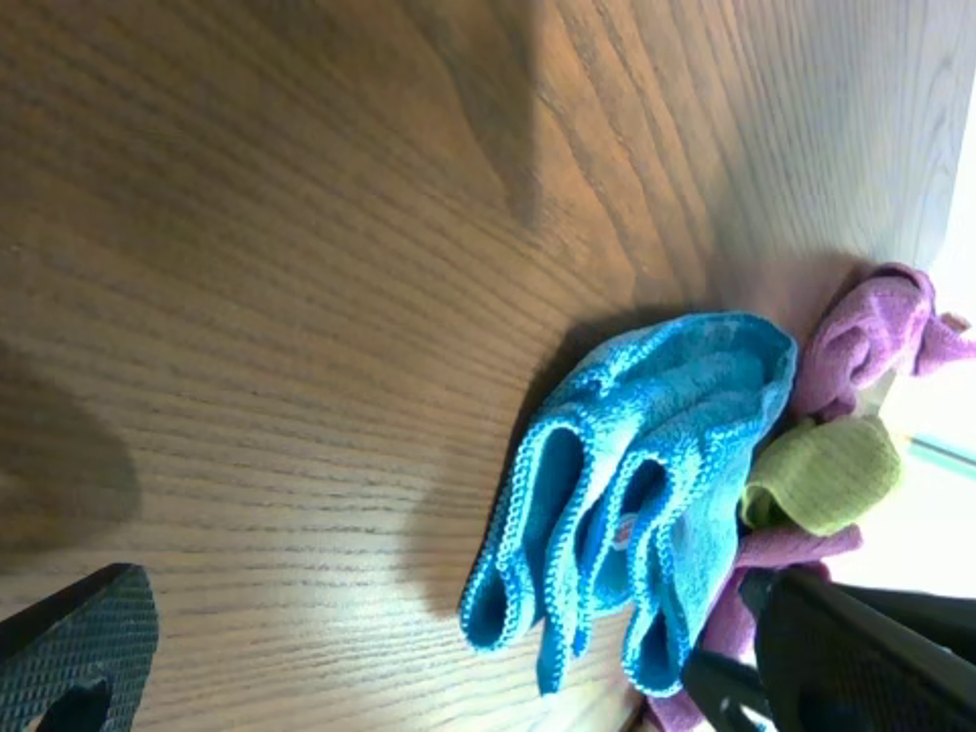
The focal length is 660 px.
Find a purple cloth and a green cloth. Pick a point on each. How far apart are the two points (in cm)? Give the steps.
Purple cloth: pixel (777, 547), depth: about 46.4 cm
Green cloth: pixel (826, 470), depth: about 42.7 cm
Difference in the image plane: about 6.2 cm
Depth difference = 46.4 - 42.7 = 3.7 cm
Distance = sqrt(difference in the image plane^2 + depth difference^2) = sqrt(6.2^2 + 3.7^2) = 7.2 cm
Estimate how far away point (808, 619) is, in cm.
8.2
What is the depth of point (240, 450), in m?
0.118
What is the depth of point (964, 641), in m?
0.192
